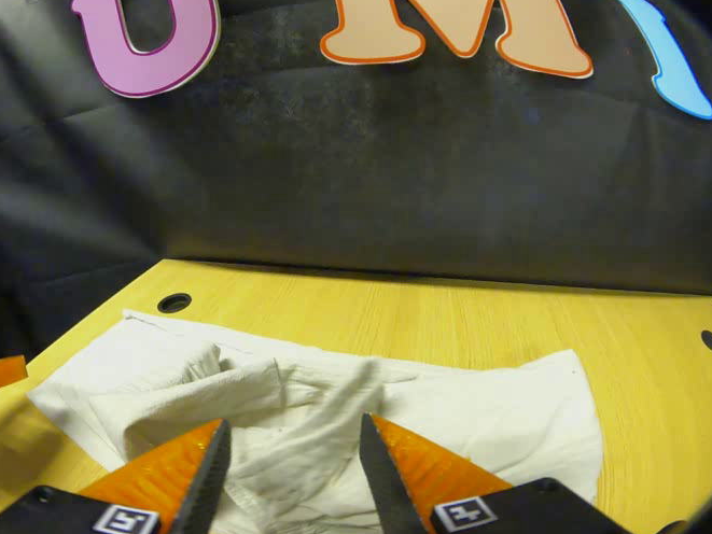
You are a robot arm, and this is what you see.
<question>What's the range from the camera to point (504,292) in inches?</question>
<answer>~18.4 inches.</answer>
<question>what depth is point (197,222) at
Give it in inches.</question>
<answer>~18.4 inches.</answer>
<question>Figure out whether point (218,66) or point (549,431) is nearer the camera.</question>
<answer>Point (549,431).</answer>
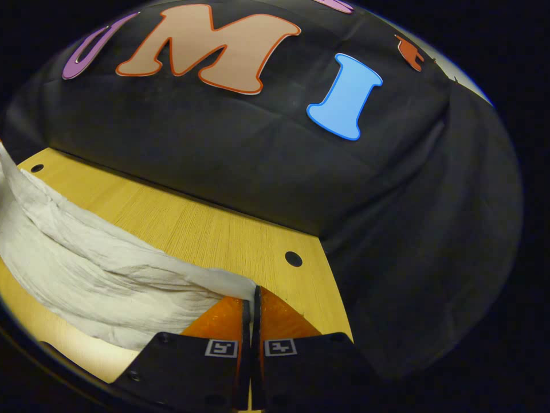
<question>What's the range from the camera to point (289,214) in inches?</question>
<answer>~21.7 inches.</answer>
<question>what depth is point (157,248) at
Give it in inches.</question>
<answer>~11.6 inches.</answer>
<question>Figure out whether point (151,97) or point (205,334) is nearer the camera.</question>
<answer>Point (205,334).</answer>
